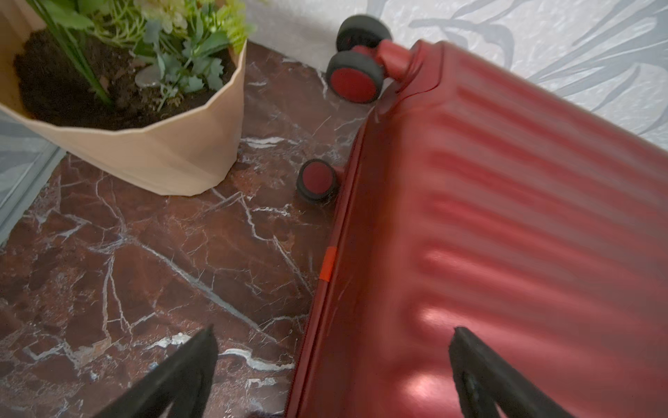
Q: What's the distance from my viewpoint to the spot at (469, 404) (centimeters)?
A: Looks like 8.2 centimeters.
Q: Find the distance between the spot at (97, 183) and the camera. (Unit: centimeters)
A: About 30.8 centimeters.
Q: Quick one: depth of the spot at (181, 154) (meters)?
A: Looks like 0.211 meters.
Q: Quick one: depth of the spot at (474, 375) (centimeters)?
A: The depth is 7.9 centimeters.
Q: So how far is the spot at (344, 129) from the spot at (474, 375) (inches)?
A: They're about 16.2 inches apart.
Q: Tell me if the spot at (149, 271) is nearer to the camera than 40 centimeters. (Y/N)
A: Y
